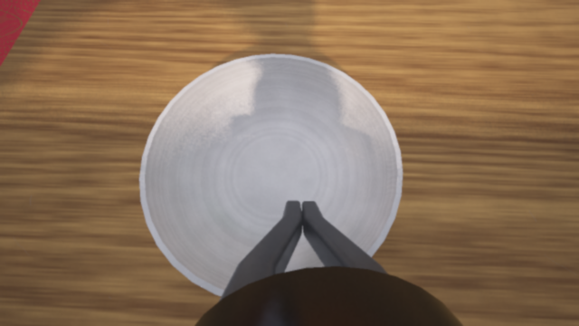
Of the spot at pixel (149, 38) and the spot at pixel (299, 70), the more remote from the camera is the spot at pixel (149, 38).
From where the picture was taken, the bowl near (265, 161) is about 0.173 m away.
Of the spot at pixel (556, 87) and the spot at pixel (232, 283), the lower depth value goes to the spot at pixel (232, 283).
